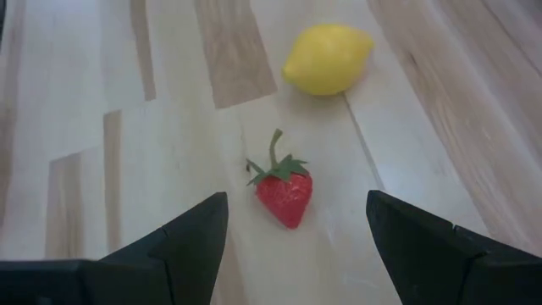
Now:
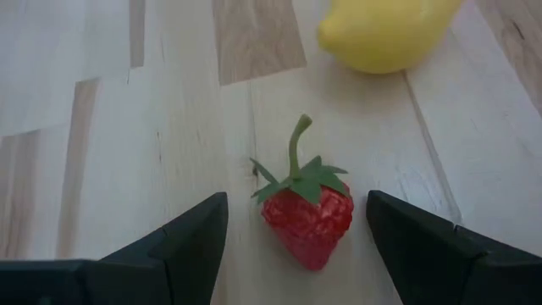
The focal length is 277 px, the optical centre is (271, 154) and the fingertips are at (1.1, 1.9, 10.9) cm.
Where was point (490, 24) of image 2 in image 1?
[397, 56]
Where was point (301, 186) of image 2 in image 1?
[280, 173]
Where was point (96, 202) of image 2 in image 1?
[133, 201]
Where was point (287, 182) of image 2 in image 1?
[270, 171]
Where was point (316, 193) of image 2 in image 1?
[288, 176]
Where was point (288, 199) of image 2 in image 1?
[271, 181]
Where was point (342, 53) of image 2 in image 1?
[299, 85]
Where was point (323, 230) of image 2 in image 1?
[294, 198]
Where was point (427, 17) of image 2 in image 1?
[348, 60]
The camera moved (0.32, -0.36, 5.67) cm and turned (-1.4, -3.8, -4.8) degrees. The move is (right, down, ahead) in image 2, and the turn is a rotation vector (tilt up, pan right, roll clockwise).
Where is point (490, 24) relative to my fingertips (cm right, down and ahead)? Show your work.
Same point in image 1: (397, 56)
Lens distortion: small
Corrected for the turn = (397, 56) rotated by (1.4, 3.8, 4.8) degrees = (430, 57)
Shift in x = 430 - 490 = -60 px
Pixels from centre = 430 - 271 = 159 px
Depth = (focal length × move right - pixels from centre × move ahead) / shift = (277 × 0.32 - 159 × 5.67) / (-60) = (88.64 - 901.53) / (-60) = -812.89 / (-60) = 13.5 cm
Right of the camera = (x - centre x) × depth / focal length = (490 - 271) × 13.5 / 277 = 10.7 cm
Down from the camera = (y - centre y) × depth / focal length = (24 - 154) × 13.5 / 277 = -6.3 cm
From the fingertips = (right, down, depth) - fingertips = (10.7, -6.3, 13.5) - (1.1, 1.9, 10.9) = (9.6, -8.2, 2.6) cm
Is that point where the fingertips would close? no
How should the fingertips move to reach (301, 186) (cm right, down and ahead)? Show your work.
Same point in image 1: (280, 173)
Lens distortion: small
Corrected for the turn = (280, 173) rotated by (1.4, 3.8, 4.8) degrees = (297, 168)
Shift in y = 168 - 186 = -18 px
Pixels from centre = 168 - 154 = 14 px
Depth = (focal length × move down - pixels from centre × move ahead) / shift = (277 × (-0.36) - 14 × 5.67) / (-18) = (-99.72 - 79.38) / (-18) = -179.1 / (-18) = 9.9 cm
Right of the camera = (x - centre x) × depth / focal length = (301 - 271) × 9.9 / 277 = 1.1 cm
Down from the camera = (y - centre y) × depth / focal length = (186 - 154) × 9.9 / 277 = 1.1 cm
From the fingertips = (right, down, depth) - fingertips = (1.1, 1.1, 9.9) - (1.1, 1.9, 10.9) = (0.0, -0.8, -1.0) cm
Is that point where the fingertips would close? yes
